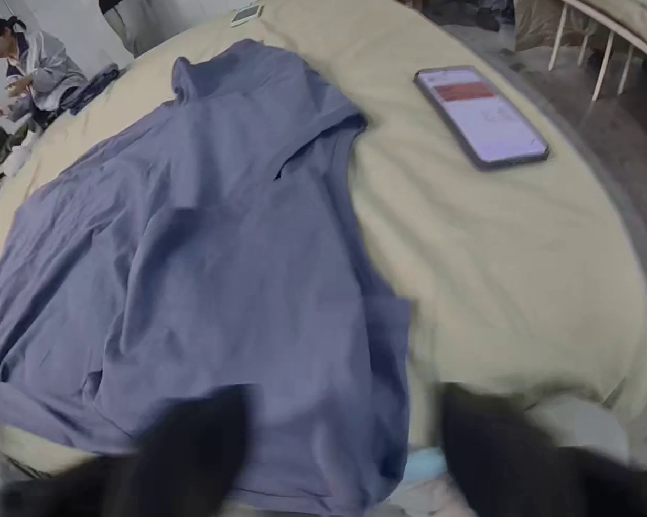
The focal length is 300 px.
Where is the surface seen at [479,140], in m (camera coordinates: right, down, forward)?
(0.131, -0.101, 0.218)

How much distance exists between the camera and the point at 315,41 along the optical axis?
0.392m

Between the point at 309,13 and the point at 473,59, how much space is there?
39.9 cm

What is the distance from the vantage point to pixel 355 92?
292 mm

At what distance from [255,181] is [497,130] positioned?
0.727 feet

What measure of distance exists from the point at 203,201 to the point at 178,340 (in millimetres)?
127

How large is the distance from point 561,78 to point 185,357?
1650 millimetres

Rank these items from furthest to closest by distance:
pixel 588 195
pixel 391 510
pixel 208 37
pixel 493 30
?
pixel 493 30 → pixel 208 37 → pixel 588 195 → pixel 391 510

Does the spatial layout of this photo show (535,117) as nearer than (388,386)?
No

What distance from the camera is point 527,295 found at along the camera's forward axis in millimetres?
157

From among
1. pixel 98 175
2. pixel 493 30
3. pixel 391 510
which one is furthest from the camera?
pixel 493 30

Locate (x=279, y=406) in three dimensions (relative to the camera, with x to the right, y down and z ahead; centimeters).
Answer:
(-2.6, 8.3, 15.3)

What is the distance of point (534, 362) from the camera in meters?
0.138

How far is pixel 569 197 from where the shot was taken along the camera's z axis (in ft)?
0.587

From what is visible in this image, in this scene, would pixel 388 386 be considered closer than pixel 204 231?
Yes

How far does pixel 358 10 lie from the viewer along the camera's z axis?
0.447m

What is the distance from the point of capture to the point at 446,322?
0.534 ft

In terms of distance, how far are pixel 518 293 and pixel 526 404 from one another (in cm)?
6.9

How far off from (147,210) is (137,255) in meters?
0.080

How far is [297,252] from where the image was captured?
0.204 metres

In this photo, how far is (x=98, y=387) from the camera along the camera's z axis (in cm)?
18.8

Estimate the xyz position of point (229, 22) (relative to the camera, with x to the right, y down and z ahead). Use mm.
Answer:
(-259, -626, 609)

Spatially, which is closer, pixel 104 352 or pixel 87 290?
pixel 104 352
